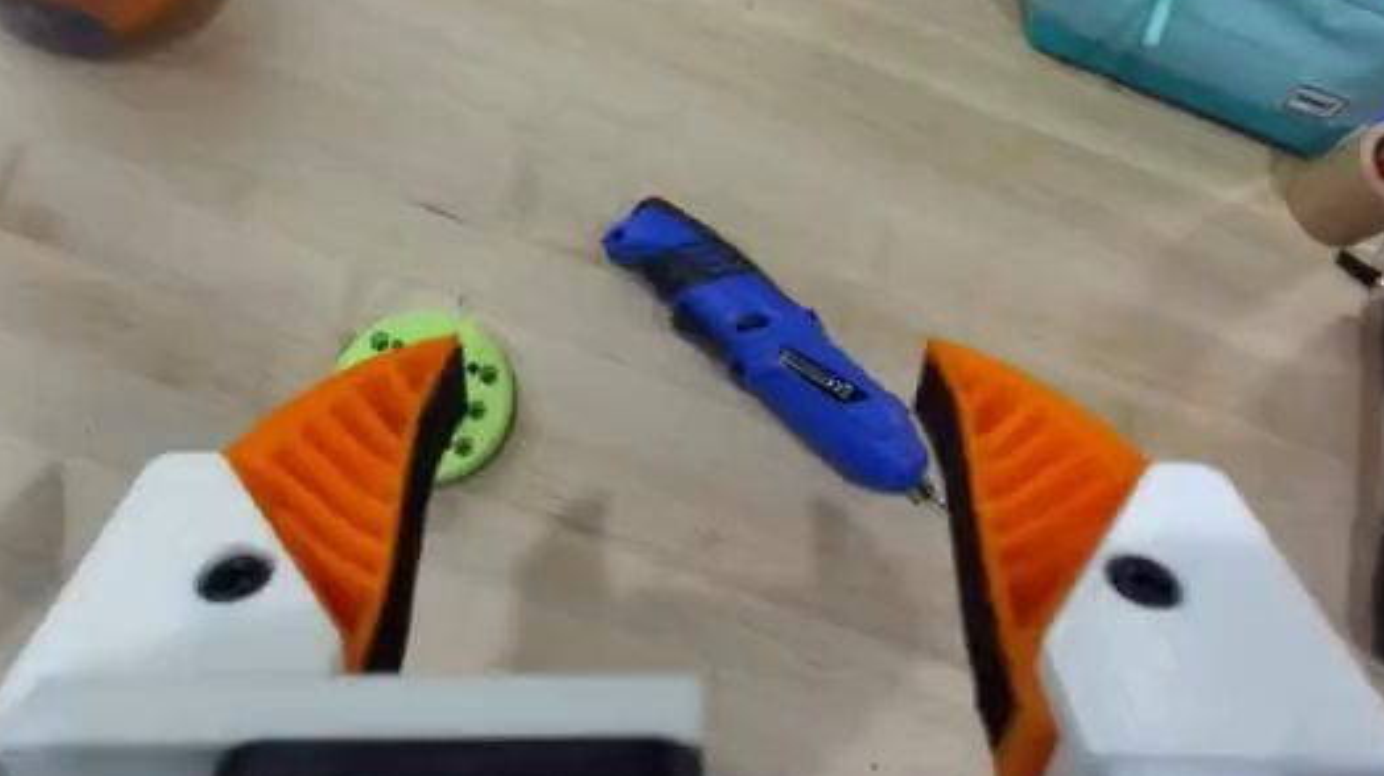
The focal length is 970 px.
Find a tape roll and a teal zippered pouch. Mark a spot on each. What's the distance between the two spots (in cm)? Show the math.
Tape roll: at (1348, 207), depth ≈ 56.8 cm
Teal zippered pouch: at (1171, 1), depth ≈ 55.3 cm
Difference in the image plane ≈ 16.2 cm
Depth difference = 56.8 − 55.3 = 1.5 cm
Distance = √(difference in the image plane² + depth difference²) = √(16.2² + 1.5²) = 16.3 cm
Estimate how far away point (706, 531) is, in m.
0.500
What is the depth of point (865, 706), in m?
0.485
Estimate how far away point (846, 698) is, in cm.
48.5
